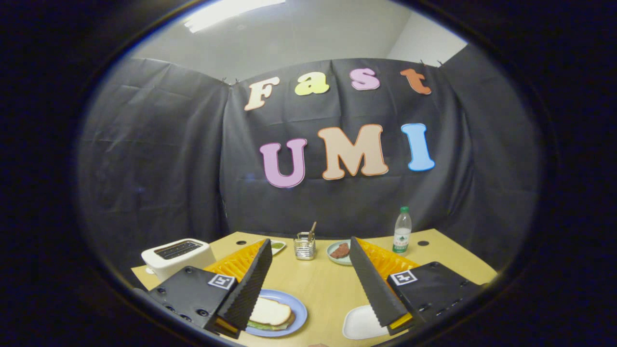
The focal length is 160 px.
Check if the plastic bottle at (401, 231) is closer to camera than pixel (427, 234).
Yes
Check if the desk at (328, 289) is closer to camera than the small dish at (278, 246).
Yes
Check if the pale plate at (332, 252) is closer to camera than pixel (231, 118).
Yes
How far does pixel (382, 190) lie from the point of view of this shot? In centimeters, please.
83.1 cm
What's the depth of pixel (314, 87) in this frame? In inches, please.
37.2 in
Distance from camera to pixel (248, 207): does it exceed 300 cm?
No
